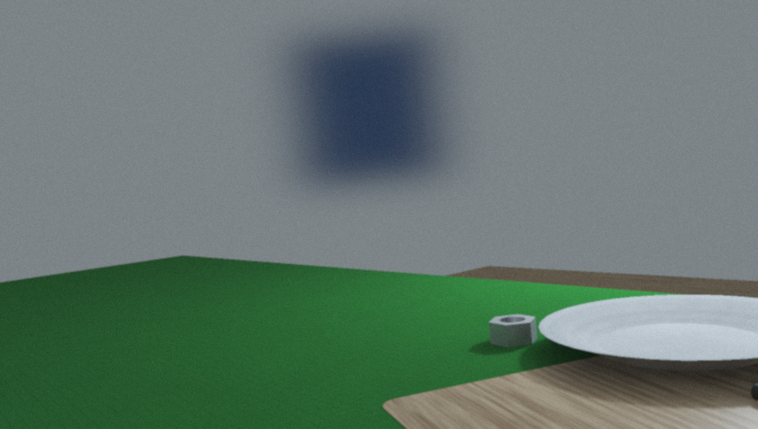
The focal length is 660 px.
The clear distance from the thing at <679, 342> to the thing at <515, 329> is 9 millimetres.
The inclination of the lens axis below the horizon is 3 deg.
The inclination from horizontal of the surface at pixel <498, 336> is 90 deg.
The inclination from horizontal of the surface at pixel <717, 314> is 20 deg.
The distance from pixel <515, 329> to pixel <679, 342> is 134 millimetres.
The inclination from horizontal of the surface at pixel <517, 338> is 90 deg.
